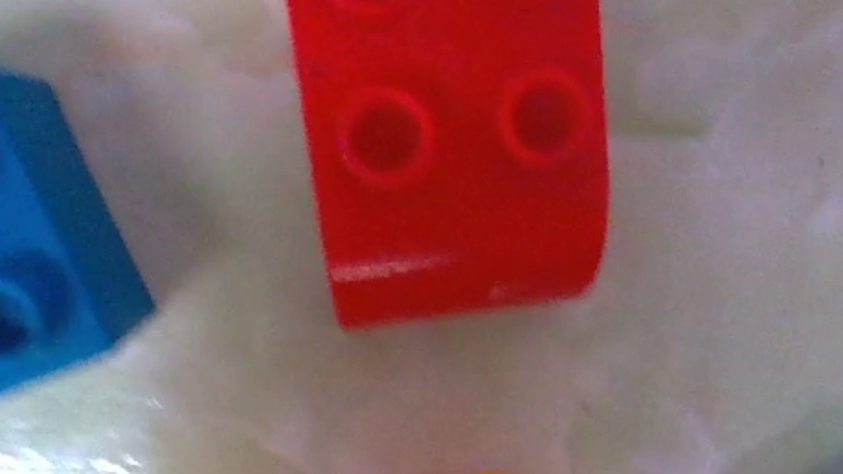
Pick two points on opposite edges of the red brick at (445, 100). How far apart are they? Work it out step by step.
Physical size: about 3.1 cm
Endpoints: (304, 108), (603, 92)
Apparent size = sqrt((603 - 304)^2 + (108 - 92)^2) = 299 px
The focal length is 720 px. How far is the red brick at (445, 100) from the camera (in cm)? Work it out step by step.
Depth = focal length * physical size / apparent size = 720 * 3.1 / 299 = 7.5 cm
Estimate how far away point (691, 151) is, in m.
0.10
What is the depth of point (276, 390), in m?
0.10
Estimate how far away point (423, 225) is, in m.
0.08
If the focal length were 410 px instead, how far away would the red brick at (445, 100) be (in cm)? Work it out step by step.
Depth = focal length * physical size / apparent size = 410 * 3.1 / 299 = 4.3 cm
